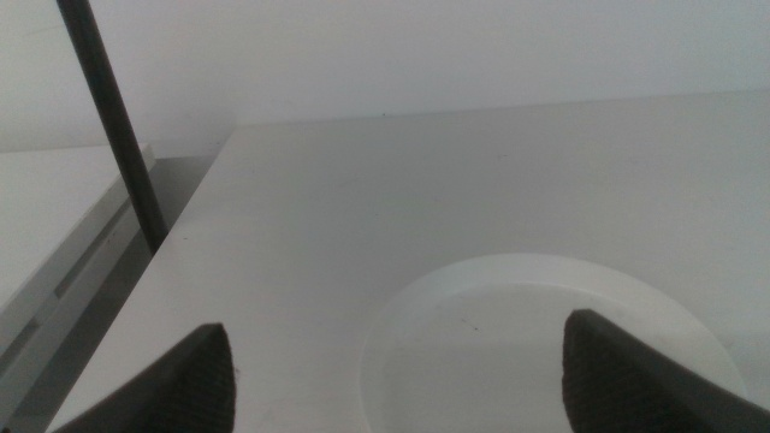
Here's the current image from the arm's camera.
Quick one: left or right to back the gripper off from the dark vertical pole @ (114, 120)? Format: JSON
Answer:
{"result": "right"}
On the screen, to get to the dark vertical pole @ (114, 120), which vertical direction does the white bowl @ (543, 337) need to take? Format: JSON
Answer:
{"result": "up"}
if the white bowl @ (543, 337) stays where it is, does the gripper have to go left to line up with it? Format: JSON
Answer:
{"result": false}
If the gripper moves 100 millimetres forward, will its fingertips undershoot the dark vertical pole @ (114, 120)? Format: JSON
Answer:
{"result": true}
